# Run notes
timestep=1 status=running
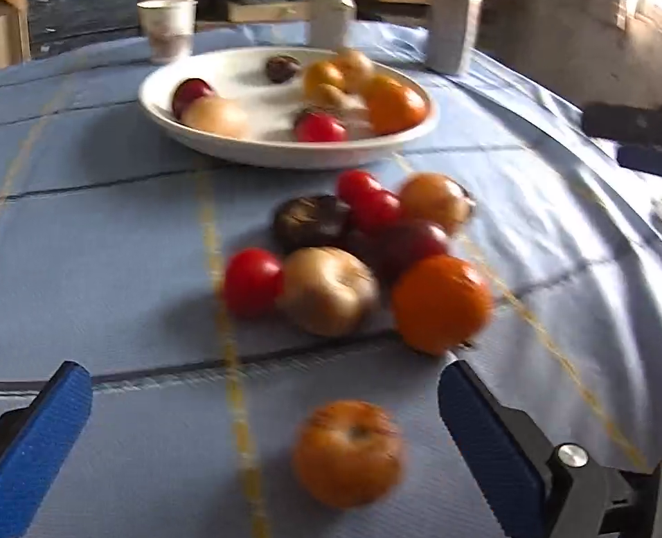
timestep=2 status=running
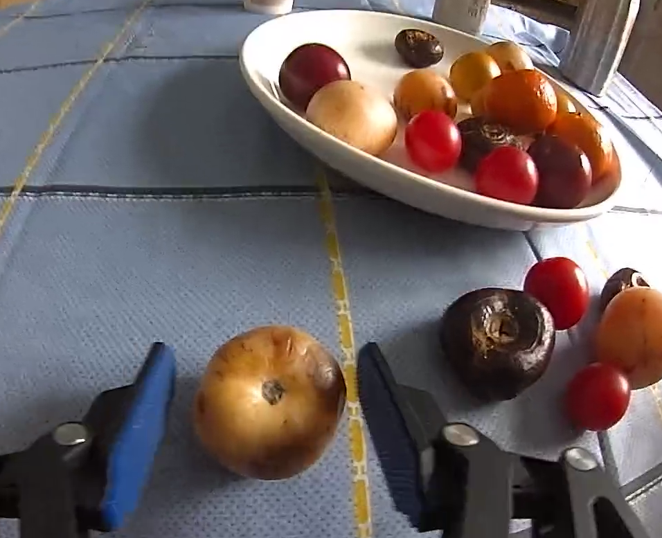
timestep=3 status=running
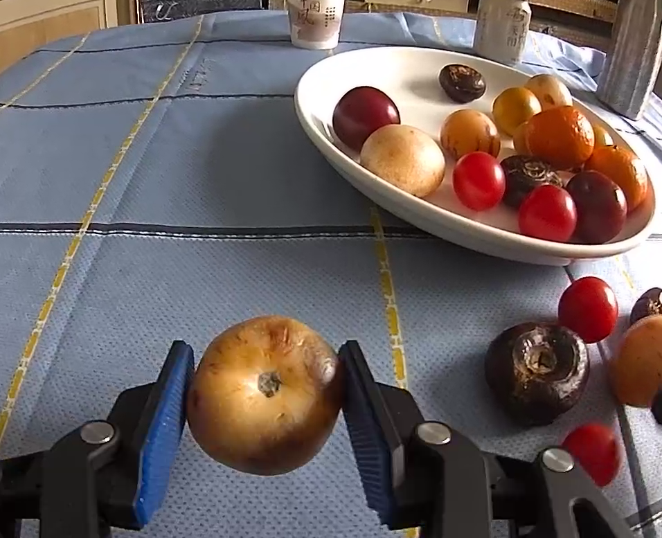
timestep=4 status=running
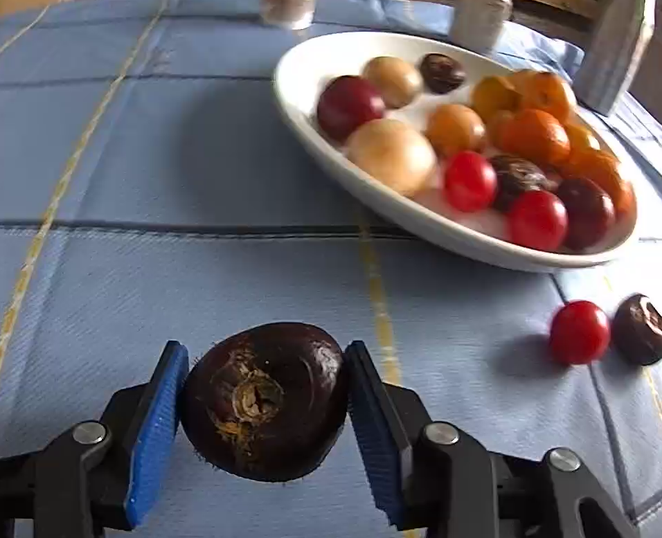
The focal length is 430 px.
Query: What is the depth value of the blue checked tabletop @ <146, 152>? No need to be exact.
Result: Approx. 0.22 m
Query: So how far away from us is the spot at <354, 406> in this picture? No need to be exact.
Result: Approx. 0.11 m
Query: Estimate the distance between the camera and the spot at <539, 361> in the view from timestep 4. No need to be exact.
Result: Approx. 0.18 m
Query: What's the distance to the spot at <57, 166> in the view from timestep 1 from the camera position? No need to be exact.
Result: Approx. 0.28 m
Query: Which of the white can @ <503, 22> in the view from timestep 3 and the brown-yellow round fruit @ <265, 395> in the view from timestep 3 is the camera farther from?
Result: The white can
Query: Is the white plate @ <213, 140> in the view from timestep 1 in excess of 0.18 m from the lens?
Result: Yes
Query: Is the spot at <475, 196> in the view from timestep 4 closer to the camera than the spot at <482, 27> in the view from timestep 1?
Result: Yes
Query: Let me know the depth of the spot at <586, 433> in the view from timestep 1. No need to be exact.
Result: Approx. 0.16 m
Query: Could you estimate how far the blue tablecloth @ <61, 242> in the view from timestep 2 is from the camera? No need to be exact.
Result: Approx. 0.16 m
